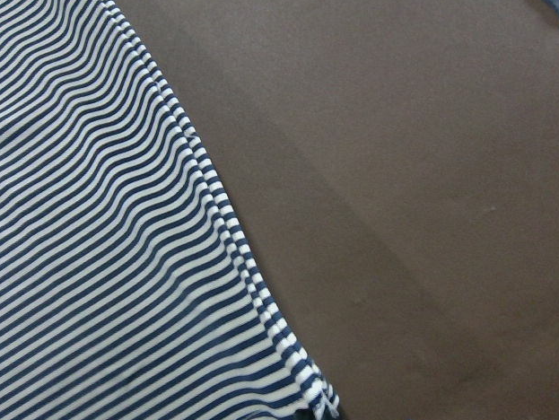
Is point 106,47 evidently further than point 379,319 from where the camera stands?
Yes

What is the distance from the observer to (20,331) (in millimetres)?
217

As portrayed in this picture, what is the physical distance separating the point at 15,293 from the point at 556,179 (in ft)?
0.91

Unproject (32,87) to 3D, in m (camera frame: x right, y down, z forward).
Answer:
(-0.143, -0.071, 0.240)

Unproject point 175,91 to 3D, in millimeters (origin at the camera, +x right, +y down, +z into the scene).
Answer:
(-57, -65, 229)

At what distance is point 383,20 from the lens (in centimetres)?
21.5

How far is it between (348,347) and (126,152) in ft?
0.50

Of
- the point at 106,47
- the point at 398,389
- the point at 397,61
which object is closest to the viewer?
the point at 398,389

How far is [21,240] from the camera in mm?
227

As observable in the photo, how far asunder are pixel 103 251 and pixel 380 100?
16.3 centimetres

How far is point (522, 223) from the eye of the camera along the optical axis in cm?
18.9

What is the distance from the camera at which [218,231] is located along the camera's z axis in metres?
0.20

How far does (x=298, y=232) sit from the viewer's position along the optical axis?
20.6 cm

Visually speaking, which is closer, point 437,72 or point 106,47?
point 437,72

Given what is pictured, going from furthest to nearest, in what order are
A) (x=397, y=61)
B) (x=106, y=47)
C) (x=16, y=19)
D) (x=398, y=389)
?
1. (x=16, y=19)
2. (x=106, y=47)
3. (x=397, y=61)
4. (x=398, y=389)

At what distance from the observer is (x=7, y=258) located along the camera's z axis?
8.93 inches

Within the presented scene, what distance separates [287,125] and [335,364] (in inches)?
4.73

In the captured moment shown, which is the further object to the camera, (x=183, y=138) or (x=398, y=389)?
(x=183, y=138)

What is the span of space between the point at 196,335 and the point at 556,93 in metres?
0.21

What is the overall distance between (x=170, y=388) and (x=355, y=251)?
0.11m

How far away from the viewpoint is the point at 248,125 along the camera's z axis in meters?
0.22

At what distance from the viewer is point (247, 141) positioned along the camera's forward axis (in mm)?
217

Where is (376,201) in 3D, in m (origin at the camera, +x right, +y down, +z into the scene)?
(0.047, -0.004, 0.202)
